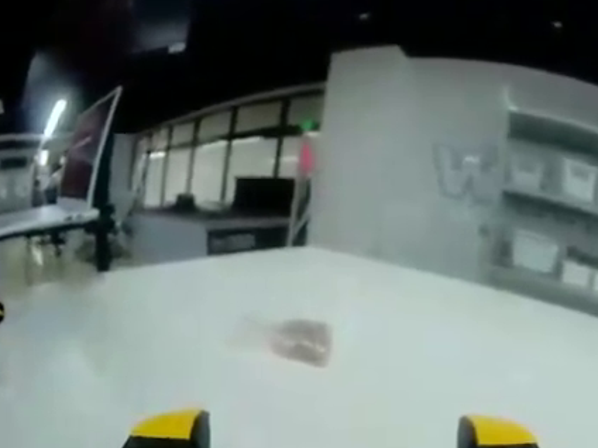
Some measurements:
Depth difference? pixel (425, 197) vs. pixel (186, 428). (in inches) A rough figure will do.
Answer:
99 inches
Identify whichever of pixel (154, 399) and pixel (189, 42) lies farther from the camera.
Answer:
Pixel (189, 42)
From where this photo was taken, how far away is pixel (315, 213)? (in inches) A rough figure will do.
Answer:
120 inches
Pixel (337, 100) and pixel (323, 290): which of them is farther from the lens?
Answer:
Pixel (337, 100)
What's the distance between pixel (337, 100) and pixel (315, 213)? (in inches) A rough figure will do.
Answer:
48 inches
